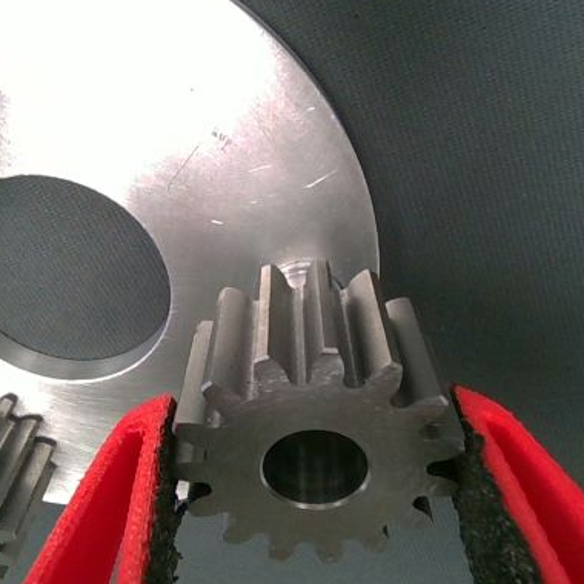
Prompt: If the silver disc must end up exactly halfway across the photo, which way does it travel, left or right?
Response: right

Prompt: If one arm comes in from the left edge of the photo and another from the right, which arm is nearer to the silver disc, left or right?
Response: left

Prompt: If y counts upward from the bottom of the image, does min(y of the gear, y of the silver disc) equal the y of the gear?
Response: yes

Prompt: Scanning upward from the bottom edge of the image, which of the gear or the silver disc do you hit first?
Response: the gear

